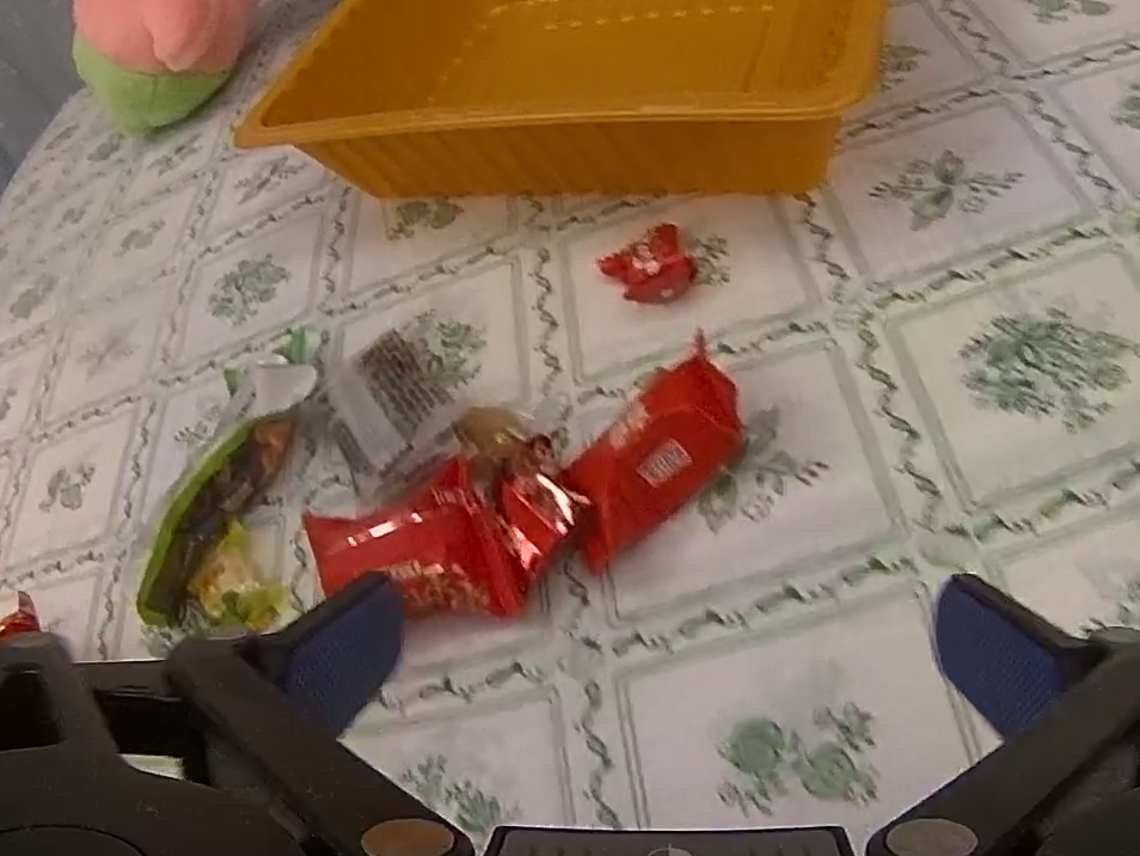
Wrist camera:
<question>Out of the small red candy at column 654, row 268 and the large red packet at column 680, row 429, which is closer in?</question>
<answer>Going with the large red packet.</answer>
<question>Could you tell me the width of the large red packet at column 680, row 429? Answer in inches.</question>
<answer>I'd say 1.2 inches.</answer>
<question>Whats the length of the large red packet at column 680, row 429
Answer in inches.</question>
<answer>Maybe 2.0 inches.</answer>
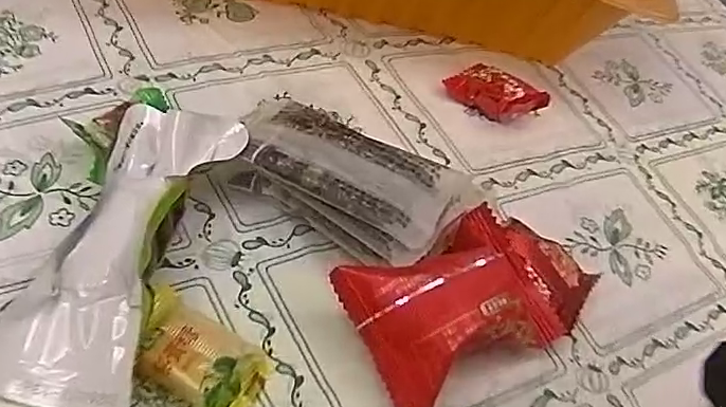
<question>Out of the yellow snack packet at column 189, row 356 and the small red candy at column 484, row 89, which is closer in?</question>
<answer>Going with the yellow snack packet.</answer>
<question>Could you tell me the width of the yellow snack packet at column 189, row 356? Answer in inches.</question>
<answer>I'd say 1.0 inches.</answer>
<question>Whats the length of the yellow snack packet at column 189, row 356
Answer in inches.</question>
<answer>Maybe 1.5 inches.</answer>
